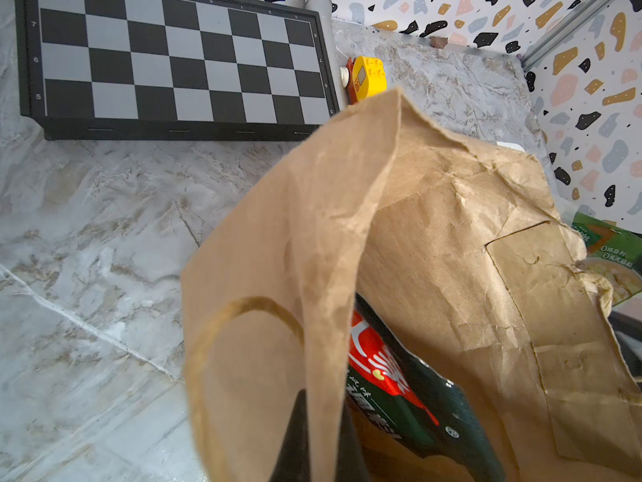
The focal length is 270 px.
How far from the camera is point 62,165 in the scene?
30.3cm

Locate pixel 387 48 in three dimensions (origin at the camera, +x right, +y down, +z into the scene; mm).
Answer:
(126, -339, 519)

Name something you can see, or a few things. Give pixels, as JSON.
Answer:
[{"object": "dark-green packet", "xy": [409, 400]}]

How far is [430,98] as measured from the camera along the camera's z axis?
1.743ft

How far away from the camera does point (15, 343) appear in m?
0.260

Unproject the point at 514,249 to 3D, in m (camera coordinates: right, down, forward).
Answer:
(0.143, 0.006, 0.197)

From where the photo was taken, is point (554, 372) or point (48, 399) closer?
point (554, 372)

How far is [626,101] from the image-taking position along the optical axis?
0.558 metres

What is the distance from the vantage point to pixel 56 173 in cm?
29.9

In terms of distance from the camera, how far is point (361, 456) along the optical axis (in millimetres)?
65

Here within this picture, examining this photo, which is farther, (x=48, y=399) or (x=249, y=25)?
(x=249, y=25)

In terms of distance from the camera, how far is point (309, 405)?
0.073 meters

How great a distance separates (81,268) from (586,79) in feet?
3.218

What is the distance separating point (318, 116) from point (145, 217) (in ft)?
0.835

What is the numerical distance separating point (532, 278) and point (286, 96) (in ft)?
1.118

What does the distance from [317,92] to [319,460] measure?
0.411 m

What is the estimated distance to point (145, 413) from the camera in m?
0.280

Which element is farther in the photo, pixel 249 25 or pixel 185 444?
pixel 249 25
